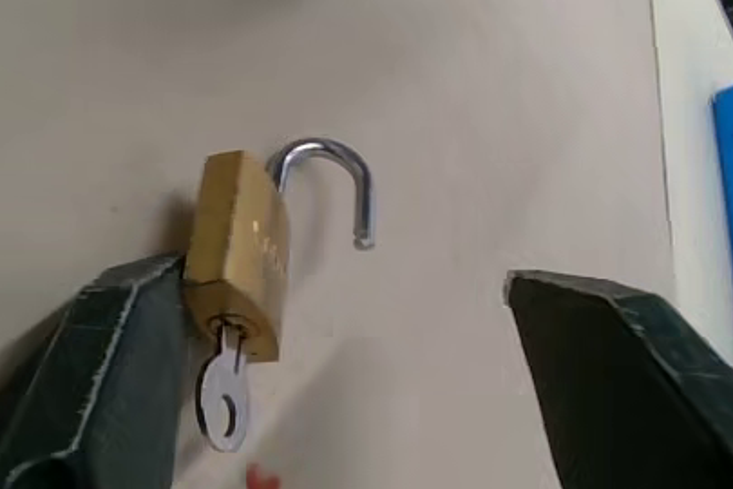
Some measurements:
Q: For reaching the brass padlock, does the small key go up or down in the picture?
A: up
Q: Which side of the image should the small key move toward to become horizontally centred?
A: right
